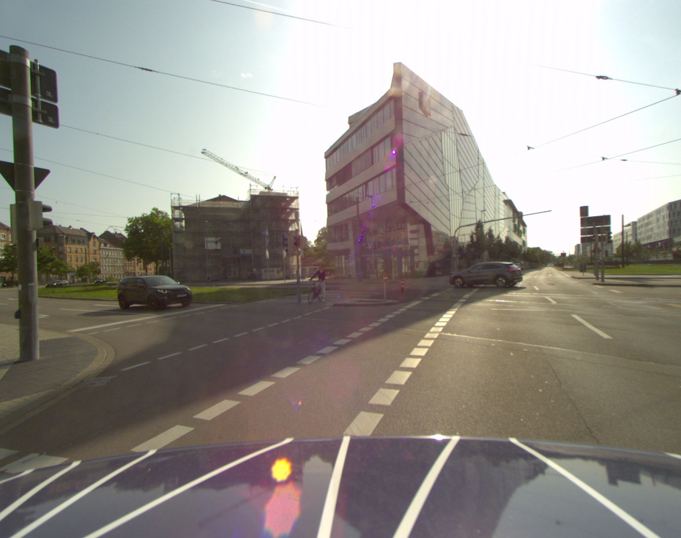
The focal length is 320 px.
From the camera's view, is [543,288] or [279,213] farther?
[279,213]

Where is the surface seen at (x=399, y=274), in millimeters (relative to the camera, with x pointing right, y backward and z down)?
(7640, -41228, 732)

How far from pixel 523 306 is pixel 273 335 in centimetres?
878

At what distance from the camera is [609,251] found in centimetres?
1979

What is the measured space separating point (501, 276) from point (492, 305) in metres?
8.12

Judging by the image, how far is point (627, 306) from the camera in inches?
403

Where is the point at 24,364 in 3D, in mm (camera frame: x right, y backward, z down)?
(-6186, -6434, 1874)

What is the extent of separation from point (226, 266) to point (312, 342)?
5228 cm

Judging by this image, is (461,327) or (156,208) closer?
(461,327)

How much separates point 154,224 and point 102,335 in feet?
237

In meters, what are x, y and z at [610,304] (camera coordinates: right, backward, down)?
(9.18, -10.76, 1.21)

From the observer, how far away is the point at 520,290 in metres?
17.3

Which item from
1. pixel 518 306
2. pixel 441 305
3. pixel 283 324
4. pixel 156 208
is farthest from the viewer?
pixel 156 208

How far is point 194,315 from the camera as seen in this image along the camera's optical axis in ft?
45.6

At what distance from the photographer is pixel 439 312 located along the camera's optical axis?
424 inches

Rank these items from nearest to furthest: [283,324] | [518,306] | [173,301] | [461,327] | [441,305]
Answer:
[461,327] → [283,324] → [518,306] → [441,305] → [173,301]

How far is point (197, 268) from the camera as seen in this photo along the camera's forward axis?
54.8 meters

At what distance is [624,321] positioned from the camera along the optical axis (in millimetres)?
7830

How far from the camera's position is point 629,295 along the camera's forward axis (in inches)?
535

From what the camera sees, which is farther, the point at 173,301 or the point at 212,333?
the point at 173,301

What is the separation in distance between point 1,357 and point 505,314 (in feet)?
42.4

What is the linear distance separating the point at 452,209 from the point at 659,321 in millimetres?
40857

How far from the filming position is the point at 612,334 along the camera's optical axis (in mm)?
6664
